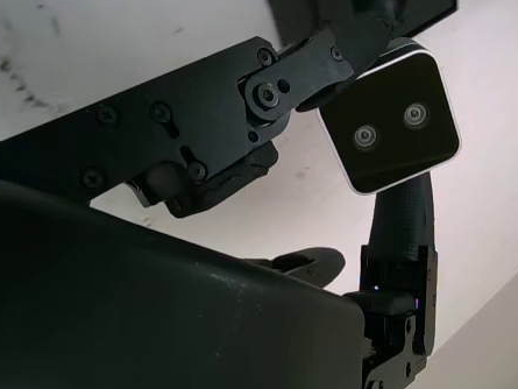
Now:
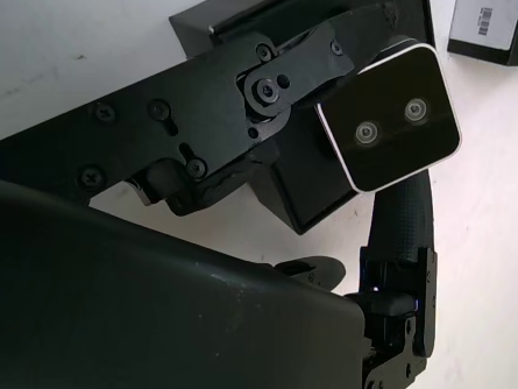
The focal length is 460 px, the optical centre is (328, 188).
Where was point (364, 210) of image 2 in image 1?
hidden
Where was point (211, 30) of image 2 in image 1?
out of view
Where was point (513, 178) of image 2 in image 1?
[500, 88]
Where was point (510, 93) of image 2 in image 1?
[508, 1]
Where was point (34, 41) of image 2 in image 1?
out of view
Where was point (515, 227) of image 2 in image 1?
[495, 138]
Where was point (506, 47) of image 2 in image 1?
out of view
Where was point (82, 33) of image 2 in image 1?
out of view
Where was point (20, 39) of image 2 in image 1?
out of view
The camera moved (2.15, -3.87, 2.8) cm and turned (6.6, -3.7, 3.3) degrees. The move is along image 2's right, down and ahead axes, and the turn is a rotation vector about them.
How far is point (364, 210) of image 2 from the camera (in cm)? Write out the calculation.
Match in image 1: hidden, so can't triangulate
Estimated depth ~ 25.3 cm
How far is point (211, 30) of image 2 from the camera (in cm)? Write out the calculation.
Match in image 1: out of view, so can't triangulate
Estimated depth ~ 12.7 cm
